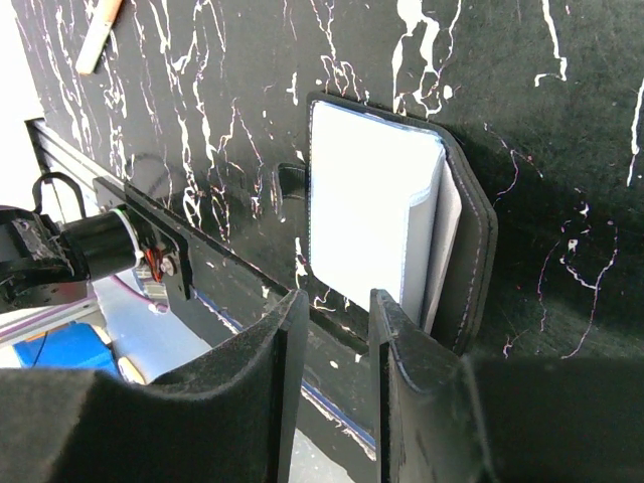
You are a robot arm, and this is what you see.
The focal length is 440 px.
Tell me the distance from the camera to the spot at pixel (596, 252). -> 142mm or so.
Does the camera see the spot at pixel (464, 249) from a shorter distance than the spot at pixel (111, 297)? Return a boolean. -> true
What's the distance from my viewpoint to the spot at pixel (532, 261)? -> Looks like 161mm.
